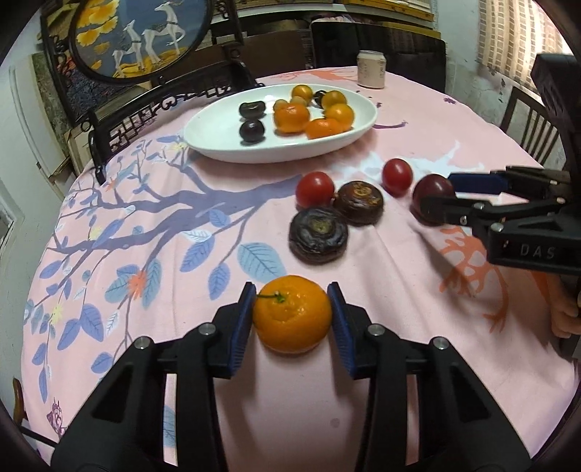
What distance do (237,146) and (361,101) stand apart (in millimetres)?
187

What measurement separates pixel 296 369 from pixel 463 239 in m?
0.164

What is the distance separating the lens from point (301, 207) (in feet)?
0.580

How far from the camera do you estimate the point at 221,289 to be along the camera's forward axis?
0.473 feet

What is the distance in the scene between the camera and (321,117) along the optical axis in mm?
290

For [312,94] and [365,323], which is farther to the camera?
[312,94]

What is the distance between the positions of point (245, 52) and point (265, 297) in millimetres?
1214

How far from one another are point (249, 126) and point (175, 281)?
0.183 m

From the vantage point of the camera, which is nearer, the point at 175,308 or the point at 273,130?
the point at 175,308

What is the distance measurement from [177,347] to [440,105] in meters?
0.533

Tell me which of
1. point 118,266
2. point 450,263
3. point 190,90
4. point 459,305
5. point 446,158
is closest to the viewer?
point 459,305

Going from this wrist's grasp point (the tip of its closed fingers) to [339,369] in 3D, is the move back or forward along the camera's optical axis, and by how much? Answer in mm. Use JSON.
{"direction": "back", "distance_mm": 26}

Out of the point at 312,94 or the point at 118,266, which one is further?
the point at 312,94

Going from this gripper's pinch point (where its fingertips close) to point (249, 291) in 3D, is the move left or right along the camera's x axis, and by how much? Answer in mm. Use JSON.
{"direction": "left", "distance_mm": 20}

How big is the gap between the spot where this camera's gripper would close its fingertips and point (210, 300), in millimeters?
56

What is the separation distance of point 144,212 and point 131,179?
106 mm

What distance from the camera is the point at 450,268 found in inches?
5.23

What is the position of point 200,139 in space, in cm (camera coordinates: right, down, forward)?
(-11.6, -11.8, 25.6)

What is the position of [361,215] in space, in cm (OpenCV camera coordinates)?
(5.1, -1.1, 15.7)

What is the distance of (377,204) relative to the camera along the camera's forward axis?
157 mm

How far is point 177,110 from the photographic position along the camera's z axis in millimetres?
426

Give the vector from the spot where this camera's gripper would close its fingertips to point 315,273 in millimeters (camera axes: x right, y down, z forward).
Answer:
(17, -6, 15)

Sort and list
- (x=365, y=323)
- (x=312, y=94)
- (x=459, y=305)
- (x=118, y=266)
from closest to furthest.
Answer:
(x=365, y=323)
(x=459, y=305)
(x=118, y=266)
(x=312, y=94)

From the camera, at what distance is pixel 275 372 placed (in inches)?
4.20

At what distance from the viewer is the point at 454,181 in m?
0.156

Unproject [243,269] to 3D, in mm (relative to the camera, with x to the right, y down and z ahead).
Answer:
(-33, 28, 153)

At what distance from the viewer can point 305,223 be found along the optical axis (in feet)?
0.494
